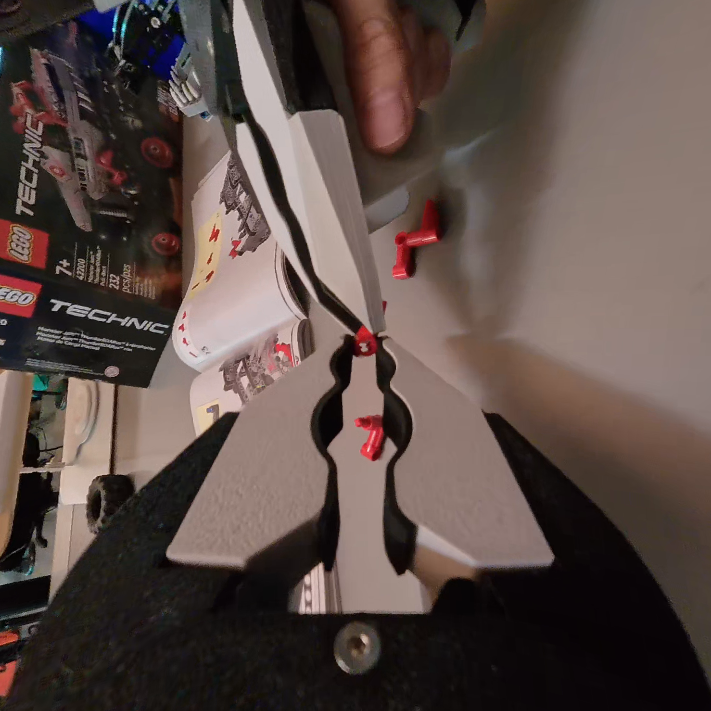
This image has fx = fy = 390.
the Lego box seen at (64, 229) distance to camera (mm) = 312
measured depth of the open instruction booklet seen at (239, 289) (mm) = 275
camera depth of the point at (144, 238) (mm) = 361
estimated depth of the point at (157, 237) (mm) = 372
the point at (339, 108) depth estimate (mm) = 125
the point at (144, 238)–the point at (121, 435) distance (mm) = 209
